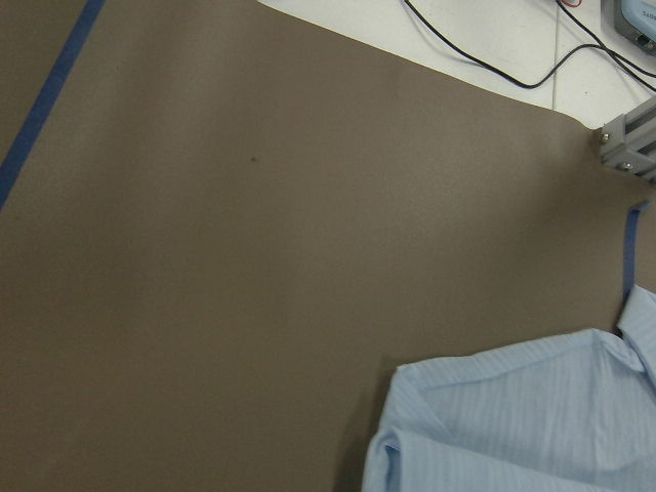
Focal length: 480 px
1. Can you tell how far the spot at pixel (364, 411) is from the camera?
0.264 m.
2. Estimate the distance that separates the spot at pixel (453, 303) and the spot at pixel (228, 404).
0.148 m.
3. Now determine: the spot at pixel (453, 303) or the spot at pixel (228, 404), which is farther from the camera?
The spot at pixel (453, 303).
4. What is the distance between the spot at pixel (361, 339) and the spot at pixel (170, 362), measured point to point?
0.105 m.
